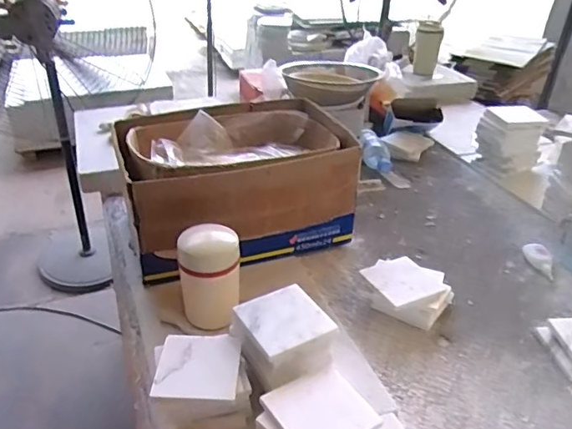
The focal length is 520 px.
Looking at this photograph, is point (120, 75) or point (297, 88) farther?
point (120, 75)

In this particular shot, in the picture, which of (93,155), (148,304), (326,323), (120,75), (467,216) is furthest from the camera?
(120,75)

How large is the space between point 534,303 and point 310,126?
20.96 inches

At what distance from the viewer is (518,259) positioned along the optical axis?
102.2 cm

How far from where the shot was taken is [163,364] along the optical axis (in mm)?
636

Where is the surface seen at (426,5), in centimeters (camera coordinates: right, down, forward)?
(60.4, -90.3, 233.0)

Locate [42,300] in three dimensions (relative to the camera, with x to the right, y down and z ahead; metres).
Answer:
(-1.027, 0.363, 2.123)

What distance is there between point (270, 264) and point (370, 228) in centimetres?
23.8

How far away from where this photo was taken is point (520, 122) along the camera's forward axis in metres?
1.220

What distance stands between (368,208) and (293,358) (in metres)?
0.592

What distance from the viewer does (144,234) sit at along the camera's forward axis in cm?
85.2

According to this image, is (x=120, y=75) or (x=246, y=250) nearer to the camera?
(x=246, y=250)

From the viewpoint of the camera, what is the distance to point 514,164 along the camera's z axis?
1.280 metres

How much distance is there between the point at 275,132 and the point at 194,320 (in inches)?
18.53

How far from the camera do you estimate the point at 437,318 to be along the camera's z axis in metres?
0.868

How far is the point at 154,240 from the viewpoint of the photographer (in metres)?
0.865

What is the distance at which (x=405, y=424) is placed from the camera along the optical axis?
0.688 m

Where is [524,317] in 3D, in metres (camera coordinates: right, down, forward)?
(0.393, 0.171, 0.872)

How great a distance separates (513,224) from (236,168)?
0.620 m

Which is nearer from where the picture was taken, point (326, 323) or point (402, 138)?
point (326, 323)

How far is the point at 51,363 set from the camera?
184.9 cm

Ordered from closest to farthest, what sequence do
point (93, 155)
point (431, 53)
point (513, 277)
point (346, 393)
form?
point (346, 393)
point (513, 277)
point (93, 155)
point (431, 53)

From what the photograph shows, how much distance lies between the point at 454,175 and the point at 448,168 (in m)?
0.041
